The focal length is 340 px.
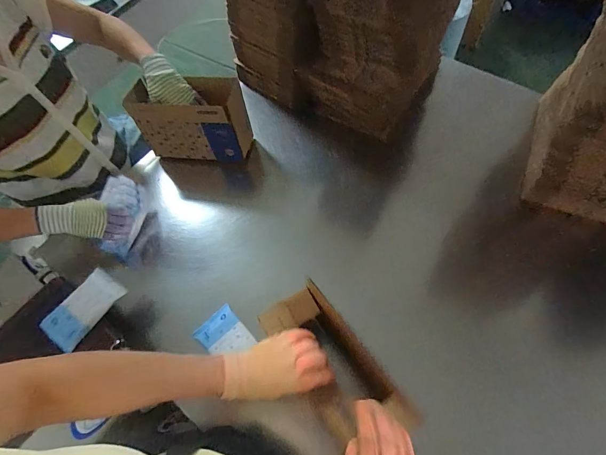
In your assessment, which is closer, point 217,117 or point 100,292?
point 100,292

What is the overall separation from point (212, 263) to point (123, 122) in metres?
0.584

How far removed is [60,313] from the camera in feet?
2.002

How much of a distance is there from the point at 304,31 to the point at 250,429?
0.894 m

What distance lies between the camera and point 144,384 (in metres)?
0.383

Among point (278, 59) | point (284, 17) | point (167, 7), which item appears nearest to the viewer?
point (284, 17)

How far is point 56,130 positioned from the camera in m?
0.763

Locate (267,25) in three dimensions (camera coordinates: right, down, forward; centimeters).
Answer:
(-8.7, -48.5, 82.6)

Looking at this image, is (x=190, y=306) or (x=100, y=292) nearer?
(x=100, y=292)

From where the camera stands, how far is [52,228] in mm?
680

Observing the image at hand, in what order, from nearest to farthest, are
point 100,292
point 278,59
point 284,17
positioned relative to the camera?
1. point 100,292
2. point 284,17
3. point 278,59

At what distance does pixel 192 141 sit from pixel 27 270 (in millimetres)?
429

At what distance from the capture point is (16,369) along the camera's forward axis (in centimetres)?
32.4

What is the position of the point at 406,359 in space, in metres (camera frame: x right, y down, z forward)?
(0.302, 0.388, 1.006)

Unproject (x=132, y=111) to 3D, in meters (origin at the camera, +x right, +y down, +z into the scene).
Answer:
(-0.385, -0.262, 0.775)

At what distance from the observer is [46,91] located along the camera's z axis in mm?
732

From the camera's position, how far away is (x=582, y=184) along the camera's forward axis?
67.9 centimetres

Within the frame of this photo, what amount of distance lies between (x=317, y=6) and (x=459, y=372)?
97.8cm

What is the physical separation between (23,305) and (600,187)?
44.85 inches

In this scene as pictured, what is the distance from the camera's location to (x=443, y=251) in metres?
0.928

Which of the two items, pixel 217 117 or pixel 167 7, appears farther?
pixel 167 7

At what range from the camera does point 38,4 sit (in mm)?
700

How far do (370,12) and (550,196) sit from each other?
53.6cm
